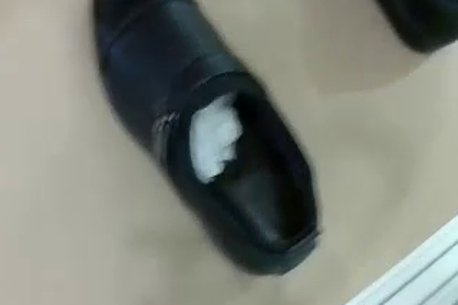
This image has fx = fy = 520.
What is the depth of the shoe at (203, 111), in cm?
33.8
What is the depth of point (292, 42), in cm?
42.3
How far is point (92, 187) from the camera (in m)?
0.379
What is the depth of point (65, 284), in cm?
36.9
